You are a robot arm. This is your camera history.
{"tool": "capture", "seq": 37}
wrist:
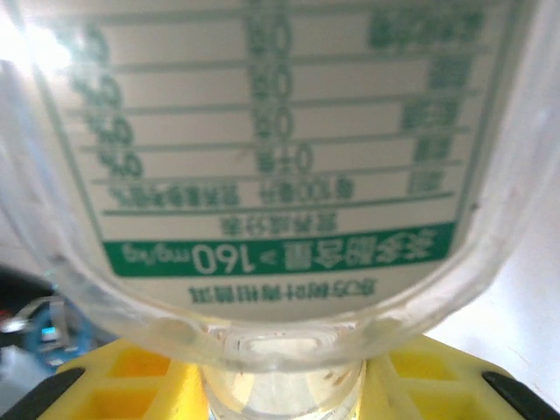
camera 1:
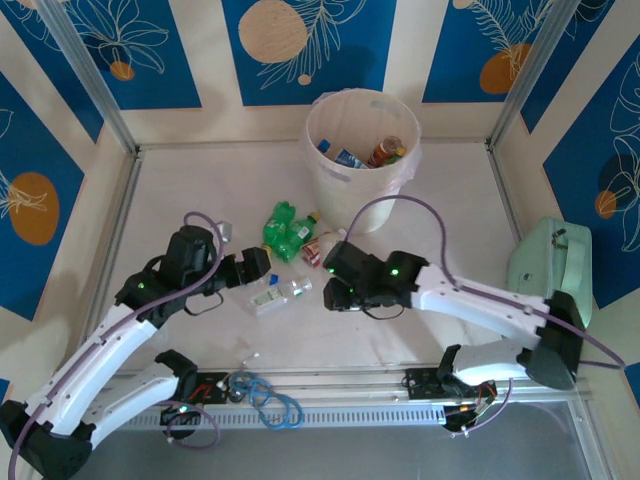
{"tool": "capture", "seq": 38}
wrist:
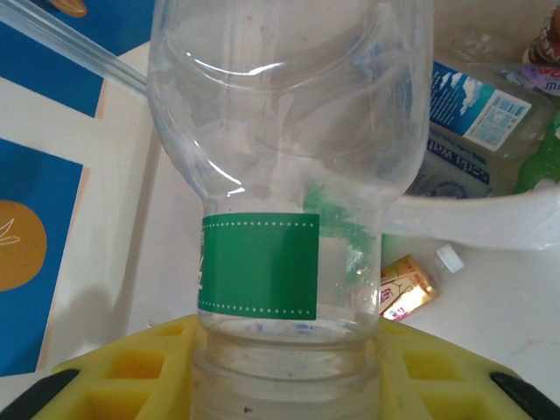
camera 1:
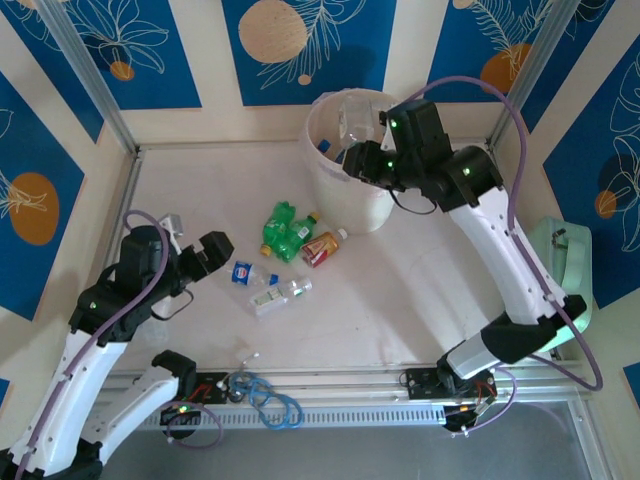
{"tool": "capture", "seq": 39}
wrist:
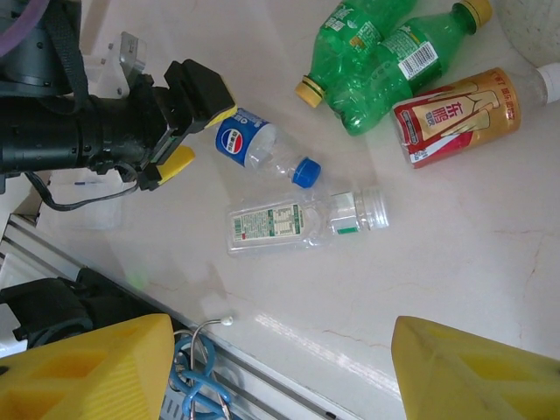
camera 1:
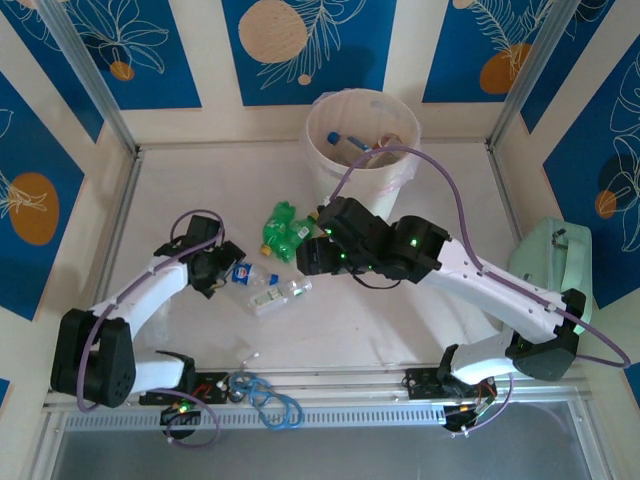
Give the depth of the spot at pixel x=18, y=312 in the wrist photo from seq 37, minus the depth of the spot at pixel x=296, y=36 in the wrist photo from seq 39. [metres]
-0.097 meters

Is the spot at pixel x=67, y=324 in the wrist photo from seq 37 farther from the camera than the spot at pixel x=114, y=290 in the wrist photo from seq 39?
no

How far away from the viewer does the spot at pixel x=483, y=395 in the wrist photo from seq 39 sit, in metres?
approximately 0.057 meters

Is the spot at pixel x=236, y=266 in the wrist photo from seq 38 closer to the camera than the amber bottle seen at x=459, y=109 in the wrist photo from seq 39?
yes

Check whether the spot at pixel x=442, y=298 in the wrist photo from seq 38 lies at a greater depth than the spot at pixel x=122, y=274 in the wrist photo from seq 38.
no

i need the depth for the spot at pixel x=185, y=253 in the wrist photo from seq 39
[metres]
approximately 0.442 meters

